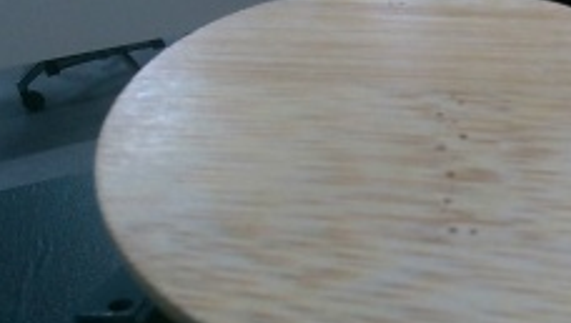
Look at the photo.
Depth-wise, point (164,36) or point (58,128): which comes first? point (164,36)
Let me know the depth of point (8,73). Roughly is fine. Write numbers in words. two hundred nineteen centimetres
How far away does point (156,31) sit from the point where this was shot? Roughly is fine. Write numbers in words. one hundred fifty-seven centimetres
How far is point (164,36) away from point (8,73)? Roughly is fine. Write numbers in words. ninety-one centimetres
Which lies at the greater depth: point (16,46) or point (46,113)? point (46,113)
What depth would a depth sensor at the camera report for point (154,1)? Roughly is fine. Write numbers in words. one hundred fifty-three centimetres
